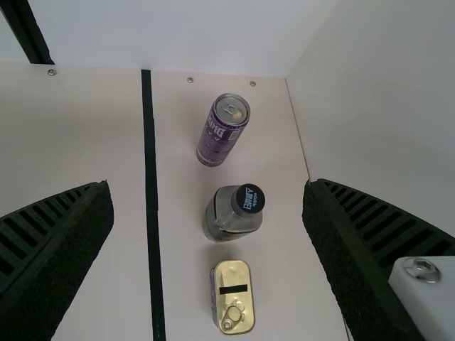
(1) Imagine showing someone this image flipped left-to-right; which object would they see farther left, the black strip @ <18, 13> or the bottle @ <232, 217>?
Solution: the bottle
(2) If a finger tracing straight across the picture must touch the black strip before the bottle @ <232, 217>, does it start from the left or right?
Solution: left
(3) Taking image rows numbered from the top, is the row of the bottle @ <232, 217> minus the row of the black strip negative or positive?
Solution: positive
